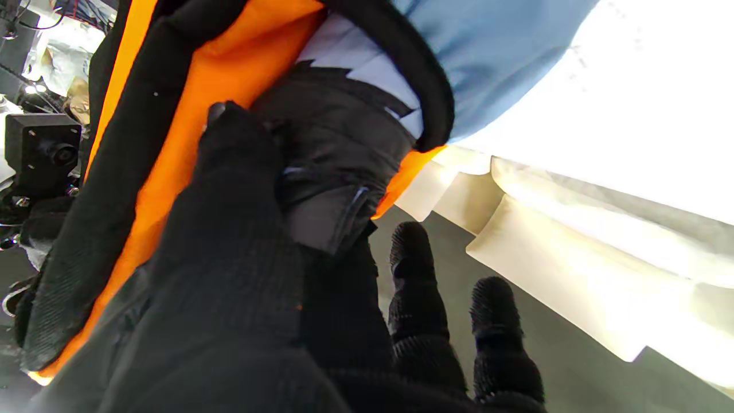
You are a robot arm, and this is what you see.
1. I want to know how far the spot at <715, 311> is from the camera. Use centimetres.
40.8 centimetres
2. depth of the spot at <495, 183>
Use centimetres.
66.8 centimetres
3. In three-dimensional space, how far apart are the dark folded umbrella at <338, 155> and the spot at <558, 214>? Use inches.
23.5 inches
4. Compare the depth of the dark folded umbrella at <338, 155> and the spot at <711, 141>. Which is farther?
The spot at <711, 141>
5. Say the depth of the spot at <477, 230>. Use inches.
25.7 inches
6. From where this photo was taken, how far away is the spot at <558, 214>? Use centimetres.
56.2 centimetres
